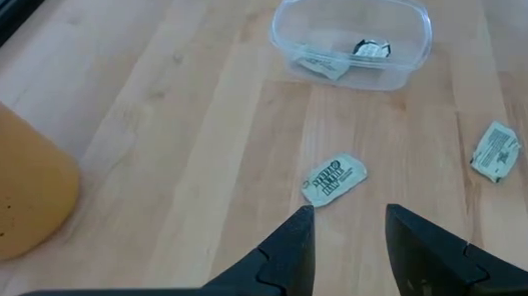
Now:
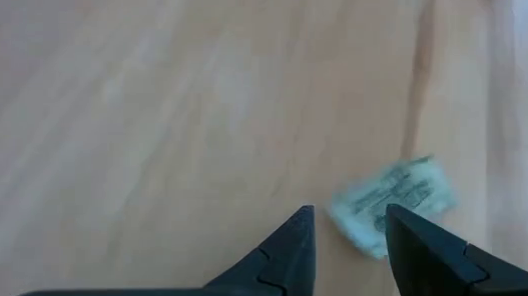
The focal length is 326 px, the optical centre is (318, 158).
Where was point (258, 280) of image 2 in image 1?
on the gripper
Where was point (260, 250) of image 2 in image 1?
on the gripper
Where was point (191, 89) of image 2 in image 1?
out of view
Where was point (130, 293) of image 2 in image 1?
on the gripper
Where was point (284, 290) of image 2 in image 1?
on the gripper
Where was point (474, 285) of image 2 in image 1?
on the gripper
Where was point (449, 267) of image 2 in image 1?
on the gripper
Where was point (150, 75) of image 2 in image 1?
out of view
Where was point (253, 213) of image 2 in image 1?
out of view
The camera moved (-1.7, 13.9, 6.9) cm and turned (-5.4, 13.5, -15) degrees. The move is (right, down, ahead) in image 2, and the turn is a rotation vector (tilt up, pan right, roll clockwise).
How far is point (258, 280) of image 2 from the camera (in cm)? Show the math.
Same point in image 1: it moves with the camera, so can't triangulate
Depth ≈ 6.0 cm
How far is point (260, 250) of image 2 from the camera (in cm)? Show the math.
Same point in image 1: it moves with the camera, so can't triangulate
Depth ≈ 7.3 cm
